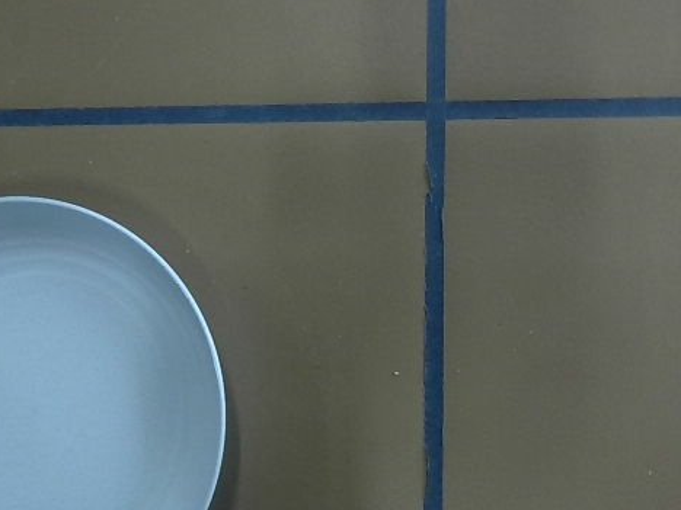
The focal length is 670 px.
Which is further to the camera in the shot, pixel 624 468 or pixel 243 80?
pixel 243 80

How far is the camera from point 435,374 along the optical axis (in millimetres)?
356

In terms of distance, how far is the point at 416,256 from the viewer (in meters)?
0.360

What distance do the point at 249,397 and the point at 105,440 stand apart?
0.082 meters

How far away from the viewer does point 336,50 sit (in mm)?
370

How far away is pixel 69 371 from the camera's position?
0.374 m

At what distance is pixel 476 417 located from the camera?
35.2cm

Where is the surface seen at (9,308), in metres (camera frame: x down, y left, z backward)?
(0.030, 0.183, -0.377)

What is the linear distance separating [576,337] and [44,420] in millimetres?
291

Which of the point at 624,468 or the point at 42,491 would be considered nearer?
the point at 624,468

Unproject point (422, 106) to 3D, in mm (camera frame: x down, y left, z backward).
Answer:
(-80, -45, -363)

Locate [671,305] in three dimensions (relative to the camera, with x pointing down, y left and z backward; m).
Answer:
(0.026, -0.171, -0.344)

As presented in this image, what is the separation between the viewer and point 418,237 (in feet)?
1.181

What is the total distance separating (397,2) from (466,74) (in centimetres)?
5.5

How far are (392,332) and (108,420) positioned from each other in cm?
16.2

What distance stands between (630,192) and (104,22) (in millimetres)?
306

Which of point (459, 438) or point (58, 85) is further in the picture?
point (58, 85)

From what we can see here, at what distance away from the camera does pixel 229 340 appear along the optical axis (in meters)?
0.369

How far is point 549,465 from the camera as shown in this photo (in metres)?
0.347

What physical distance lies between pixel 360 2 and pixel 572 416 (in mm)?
250

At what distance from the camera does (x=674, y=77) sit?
0.349 meters
